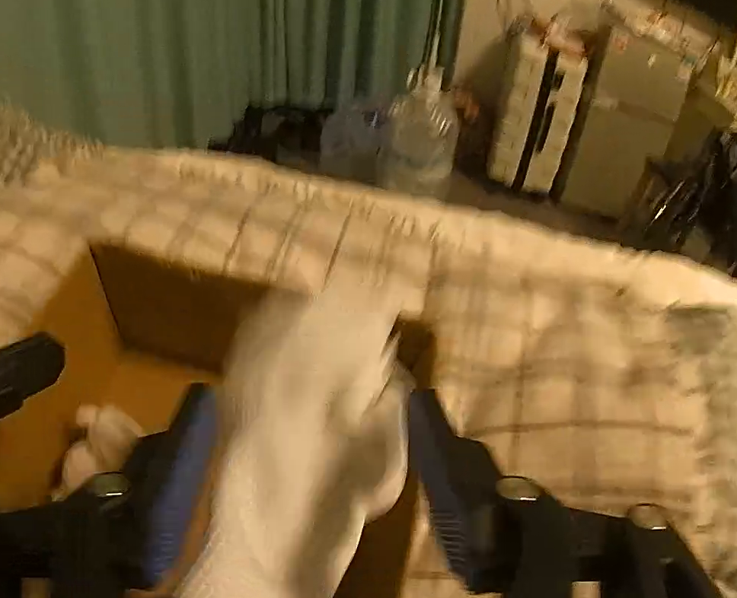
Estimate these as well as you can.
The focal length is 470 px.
Prompt: At what distance from the camera does the surface at (x=531, y=203) appear in meters? A rough figure will do. Reply in plain English.
Response: 1.8 meters or so.

Prompt: Is the white knit glove at (x=305, y=464) nearer to the point the photo was taken from than the surface at (x=649, y=471)? (Y/N)
Response: Y.

Prompt: Tell me if the surface at (x=666, y=88) is beyond 3 meters from the camera. (Y/N)
Response: N.

Prompt: What's the camera depth reading for the surface at (x=363, y=43) in meters? A rough figure will do. Reply in plain English.
Response: 2.0 meters.

